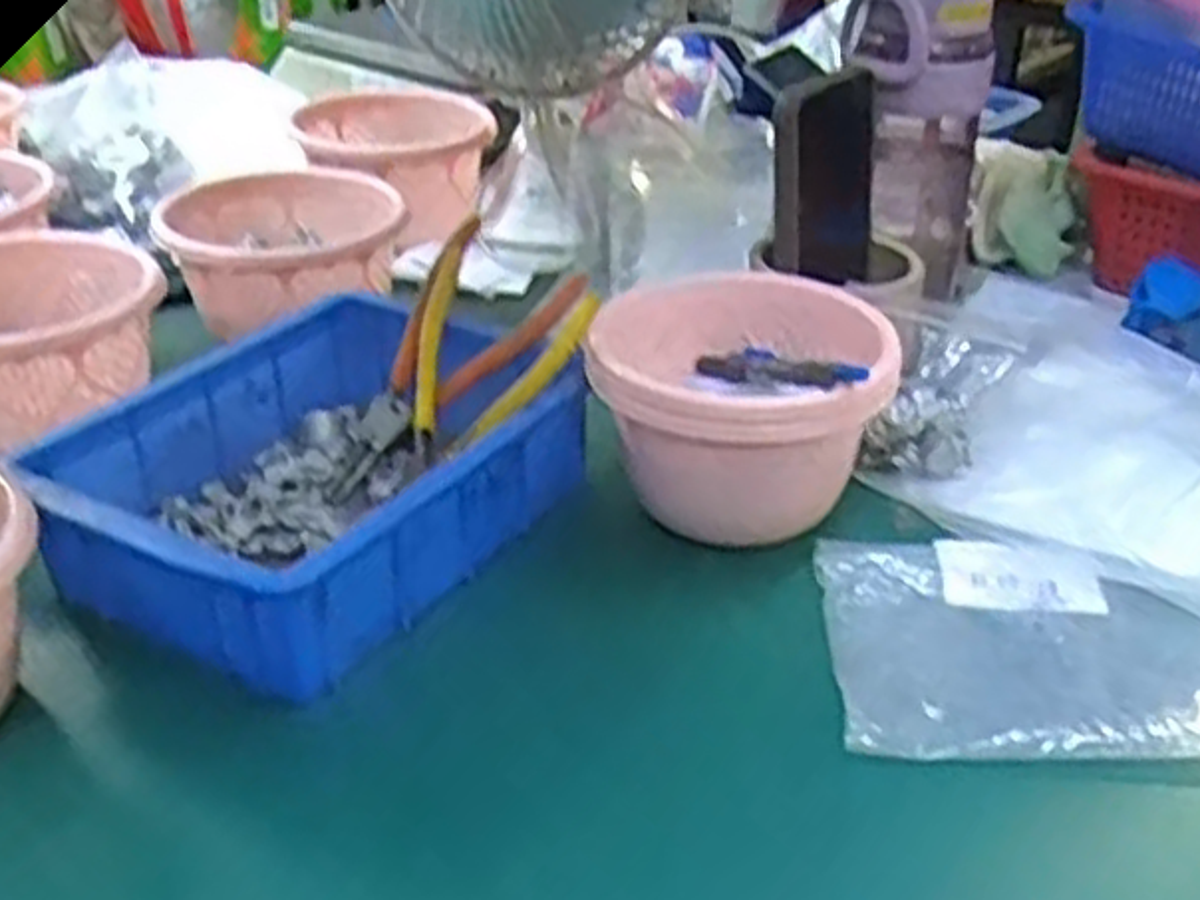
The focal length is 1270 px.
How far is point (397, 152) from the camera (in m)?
0.933
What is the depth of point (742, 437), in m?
0.598
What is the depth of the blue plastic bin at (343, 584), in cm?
62.3
